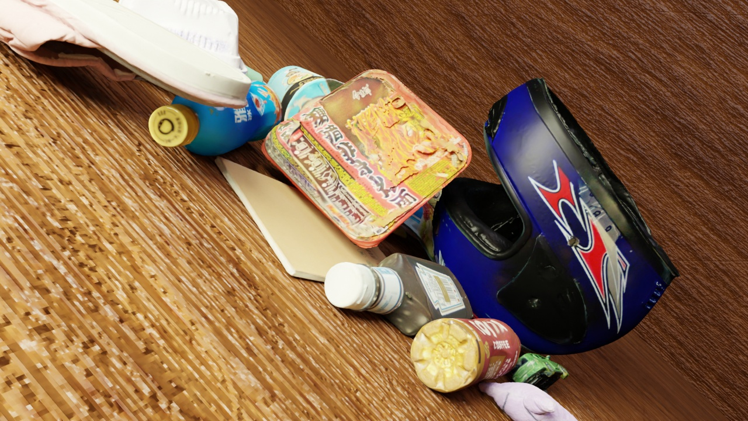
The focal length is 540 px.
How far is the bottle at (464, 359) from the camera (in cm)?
49.3
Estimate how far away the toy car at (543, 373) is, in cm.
61.1
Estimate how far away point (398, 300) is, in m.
0.47
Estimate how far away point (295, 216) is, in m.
0.52
